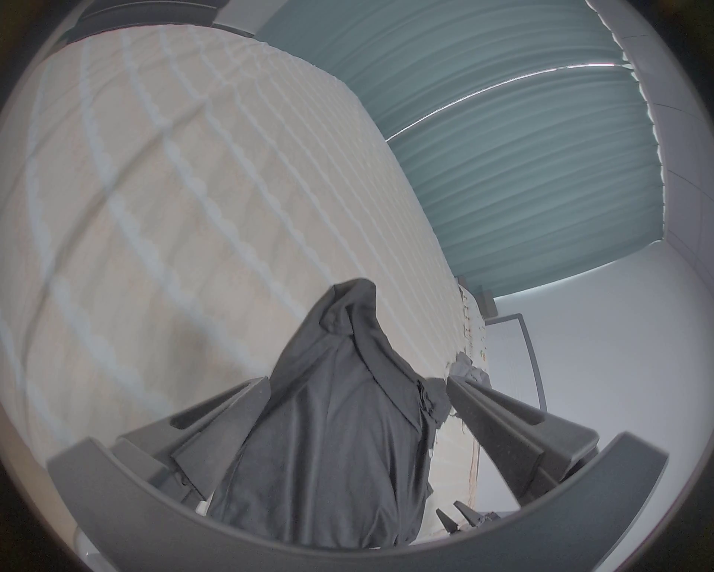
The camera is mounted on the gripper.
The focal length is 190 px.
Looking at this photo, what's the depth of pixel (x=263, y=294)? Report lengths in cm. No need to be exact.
18 centimetres
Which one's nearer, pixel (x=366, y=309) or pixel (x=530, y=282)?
pixel (x=366, y=309)
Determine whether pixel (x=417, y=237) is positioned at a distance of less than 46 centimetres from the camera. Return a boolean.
false
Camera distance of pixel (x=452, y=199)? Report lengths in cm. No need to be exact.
131 centimetres
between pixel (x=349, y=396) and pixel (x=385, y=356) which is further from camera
pixel (x=385, y=356)
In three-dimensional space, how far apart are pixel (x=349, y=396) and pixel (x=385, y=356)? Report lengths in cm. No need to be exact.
11 centimetres
